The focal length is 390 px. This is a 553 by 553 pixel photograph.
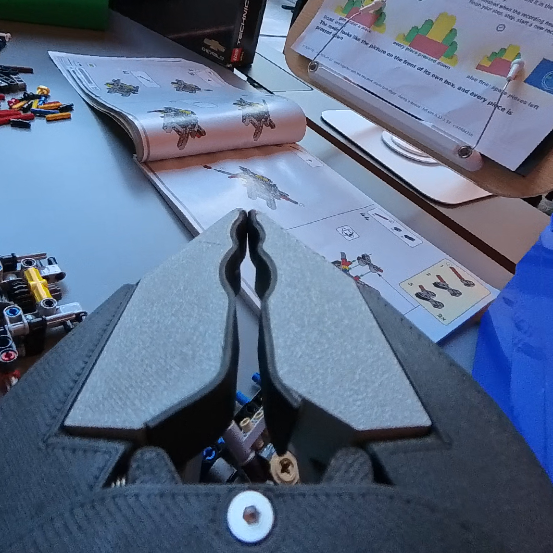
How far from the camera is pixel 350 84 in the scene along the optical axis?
40.0 cm

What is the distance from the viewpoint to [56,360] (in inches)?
2.92

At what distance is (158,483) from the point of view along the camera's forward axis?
0.057 m

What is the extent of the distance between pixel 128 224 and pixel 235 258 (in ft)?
0.642

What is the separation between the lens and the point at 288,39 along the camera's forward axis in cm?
45.7

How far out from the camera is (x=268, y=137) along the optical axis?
15.49 inches

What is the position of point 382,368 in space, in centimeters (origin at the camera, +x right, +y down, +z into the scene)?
(2.0, 1.7, 7.8)

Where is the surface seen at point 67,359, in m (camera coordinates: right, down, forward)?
(-0.041, 0.016, 0.074)

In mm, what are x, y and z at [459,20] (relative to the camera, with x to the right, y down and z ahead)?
(175, -249, 372)

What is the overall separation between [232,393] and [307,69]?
454mm

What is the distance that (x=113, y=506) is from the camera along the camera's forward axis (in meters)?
0.051

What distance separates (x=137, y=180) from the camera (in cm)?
31.6

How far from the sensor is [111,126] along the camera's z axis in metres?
0.366

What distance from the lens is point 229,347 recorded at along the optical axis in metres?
0.080

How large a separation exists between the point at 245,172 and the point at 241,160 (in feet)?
0.072
